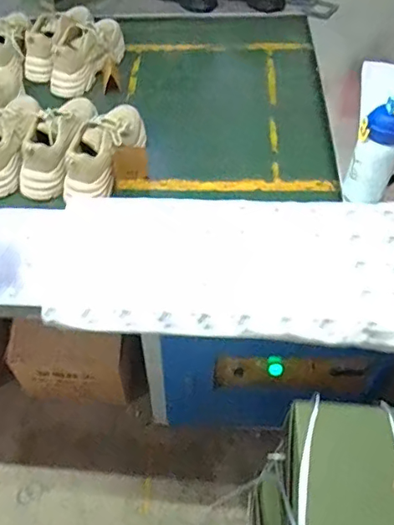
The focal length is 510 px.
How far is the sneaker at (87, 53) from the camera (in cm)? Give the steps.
Edges: (77, 21), (77, 97)
Actual span across the line of sight ≈ 20.8 cm
Span in the image = 97 - 21 = 76 px
Depth = focal length · actual span / span in the image = 510 · 20.8 / 76 = 139.6 cm
